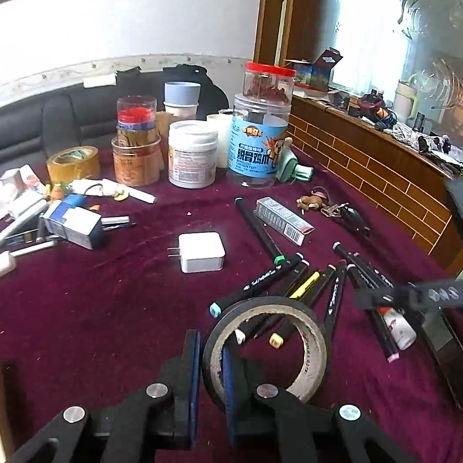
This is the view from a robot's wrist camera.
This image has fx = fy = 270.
**Question:** What's the range from the camera to the white charger?
**Answer:** Estimated at 313 mm.

**Question:** Looking at the picture, what's the actual width of the white charger?
**Answer:** I'd estimate 51 mm.

**Question:** Can you estimate how far the black tape roll at (267, 349) is from the purple table cloth at (81, 316)?
**Answer:** Roughly 197 mm.

